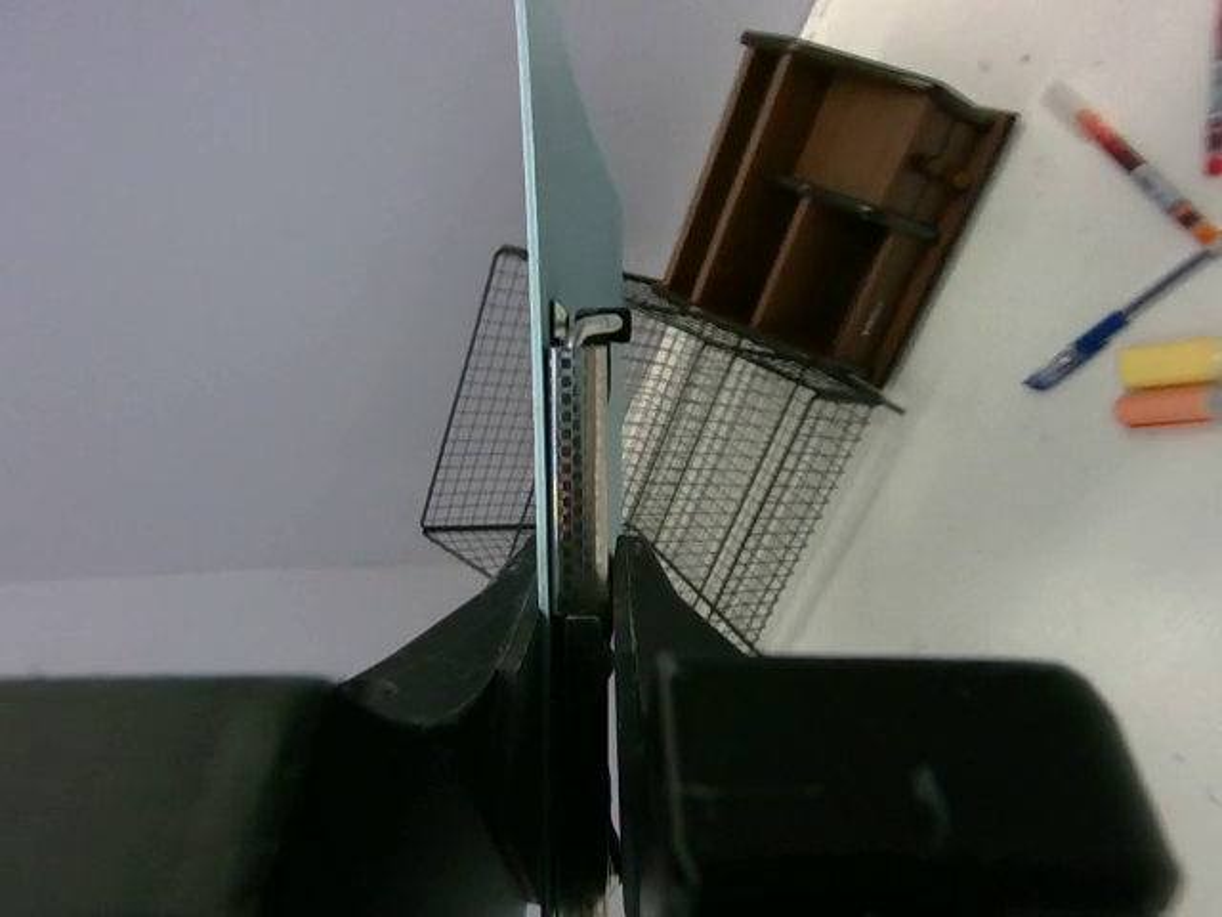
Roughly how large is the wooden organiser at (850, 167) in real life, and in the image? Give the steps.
Real span ≈ 18.0 cm
Edges: (712, 148), (950, 251)
Apparent span = √((950 - 712)² + (251 - 148)²) = 259 px
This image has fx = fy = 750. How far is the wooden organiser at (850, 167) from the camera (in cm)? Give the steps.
Distance from the camera = focal length × real span / apparent span = 750 × 18.0 / 259 = 52.1 cm
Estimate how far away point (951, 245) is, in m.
0.514
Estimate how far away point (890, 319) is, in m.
0.533
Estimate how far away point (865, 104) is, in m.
0.480
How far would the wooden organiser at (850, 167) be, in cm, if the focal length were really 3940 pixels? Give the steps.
Distance from the camera = focal length × real span / apparent span = 3940 × 18.0 / 259 = 273.8 cm
